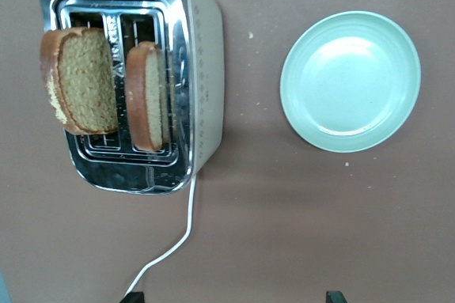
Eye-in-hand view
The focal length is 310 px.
From the camera's view, is the claim 'the slice located at (76, 62) is not right of the toaster located at (180, 20)' mistaken?
A. yes
B. no
-> B.
Is it false that the slice located at (76, 62) sits left of the photo's centre?
A. yes
B. no
-> B.
Would rotating the camera to the left push the mint-green plate located at (350, 83) further from the centre of view?
A. no
B. yes
-> B.
